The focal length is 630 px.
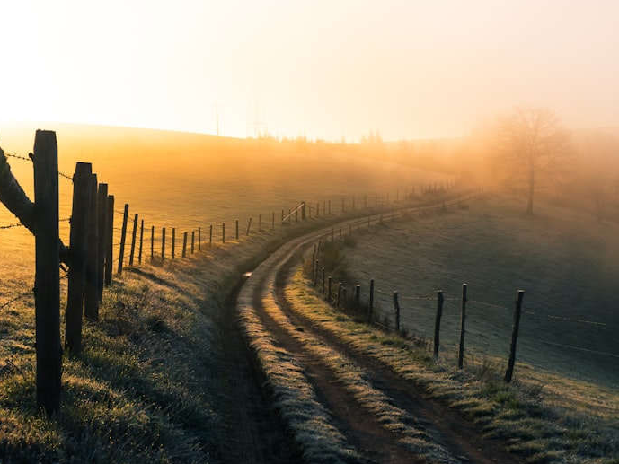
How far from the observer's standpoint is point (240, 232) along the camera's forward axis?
4916cm

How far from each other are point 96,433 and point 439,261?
43.4m

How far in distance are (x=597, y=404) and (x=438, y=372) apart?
5.73 meters

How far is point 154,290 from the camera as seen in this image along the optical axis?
19.1 metres

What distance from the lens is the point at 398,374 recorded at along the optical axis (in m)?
14.0

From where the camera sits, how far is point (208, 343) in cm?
1537

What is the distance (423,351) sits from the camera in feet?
54.6

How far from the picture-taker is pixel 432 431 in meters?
10.1

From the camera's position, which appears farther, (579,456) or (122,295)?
(122,295)

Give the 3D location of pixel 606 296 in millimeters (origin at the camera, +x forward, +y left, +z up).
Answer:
(46151, -21518, -4699)

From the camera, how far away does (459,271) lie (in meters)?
46.7

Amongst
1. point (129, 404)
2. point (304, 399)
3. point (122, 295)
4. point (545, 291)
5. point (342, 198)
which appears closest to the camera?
point (129, 404)

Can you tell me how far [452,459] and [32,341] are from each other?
7058mm

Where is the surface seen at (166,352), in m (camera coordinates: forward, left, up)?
(12.02, 2.75, -2.32)

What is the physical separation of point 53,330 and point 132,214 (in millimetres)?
51660

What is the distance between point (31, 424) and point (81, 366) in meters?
2.52

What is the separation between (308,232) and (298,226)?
1.45 meters

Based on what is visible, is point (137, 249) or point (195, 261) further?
point (137, 249)

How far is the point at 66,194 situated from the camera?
209 ft

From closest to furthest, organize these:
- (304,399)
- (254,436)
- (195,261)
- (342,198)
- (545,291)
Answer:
(254,436)
(304,399)
(195,261)
(545,291)
(342,198)

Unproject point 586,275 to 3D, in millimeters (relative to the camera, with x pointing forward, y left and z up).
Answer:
(51411, -22311, -3496)

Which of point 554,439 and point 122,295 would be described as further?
point 122,295

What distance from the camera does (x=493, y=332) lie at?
102 ft
